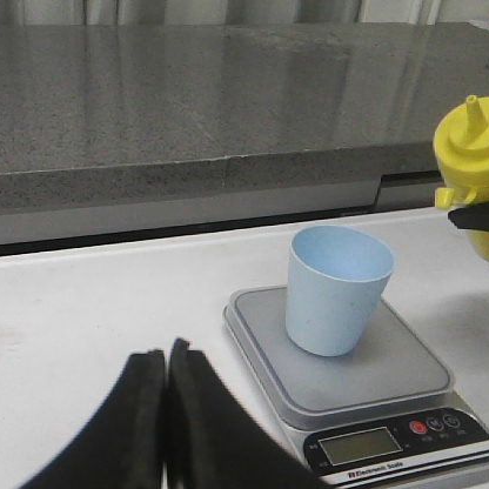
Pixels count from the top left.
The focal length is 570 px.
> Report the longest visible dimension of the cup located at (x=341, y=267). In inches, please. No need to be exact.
4 inches
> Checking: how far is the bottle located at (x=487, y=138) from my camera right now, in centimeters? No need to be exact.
37 centimeters
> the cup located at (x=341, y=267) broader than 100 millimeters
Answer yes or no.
no
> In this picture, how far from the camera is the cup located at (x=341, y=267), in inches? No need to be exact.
18 inches
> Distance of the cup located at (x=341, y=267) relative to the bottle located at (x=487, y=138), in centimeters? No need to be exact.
14 centimeters
